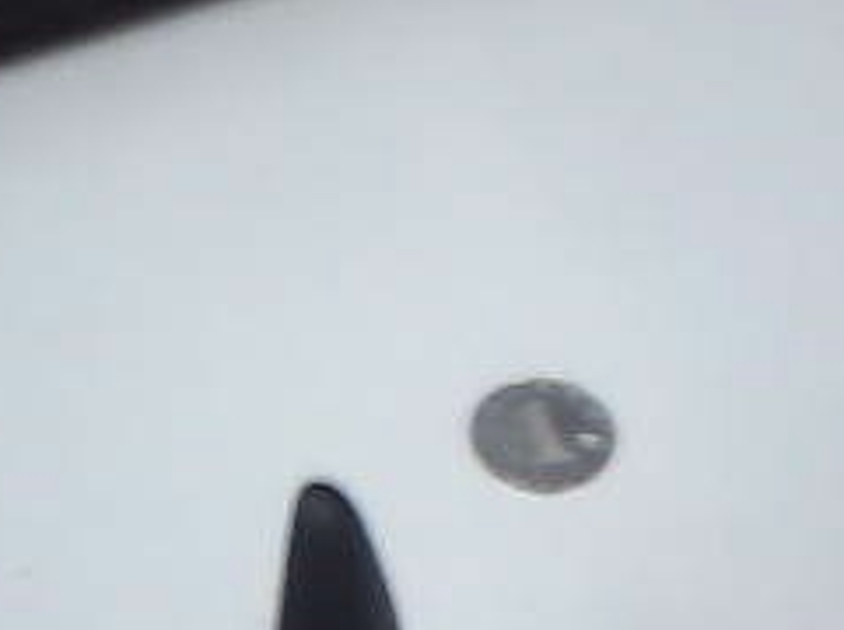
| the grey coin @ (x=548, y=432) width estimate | 2 cm. |
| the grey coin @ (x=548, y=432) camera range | 21 cm. |
